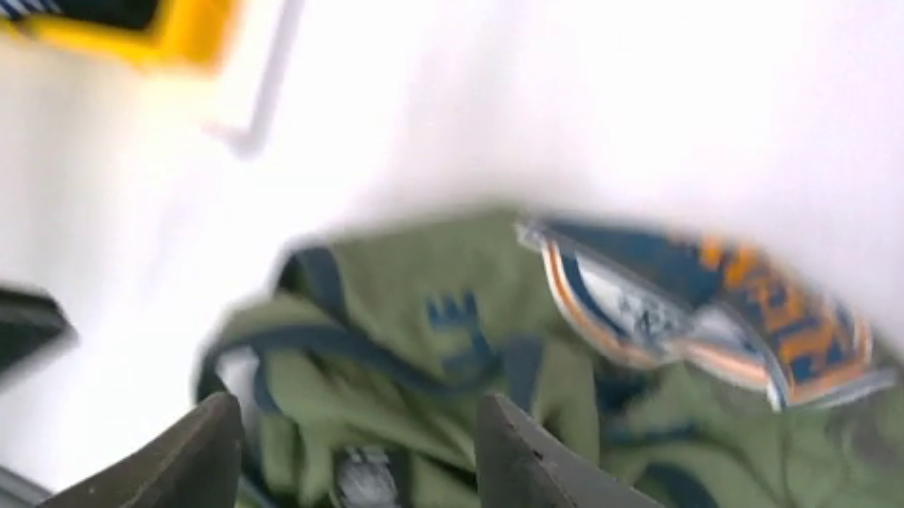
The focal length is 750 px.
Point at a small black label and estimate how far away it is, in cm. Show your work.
Location: (368, 474)
Endpoints: (333, 481), (407, 484)
Size in the image = √((407 - 333)² + (484 - 481)²) = 74 px
True size ≈ 3.8 cm
Depth = focal length × true size / size in the image = 750 × 3.8 / 74 = 38.5 cm
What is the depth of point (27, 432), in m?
0.543
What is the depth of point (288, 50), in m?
0.480
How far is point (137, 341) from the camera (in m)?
0.509
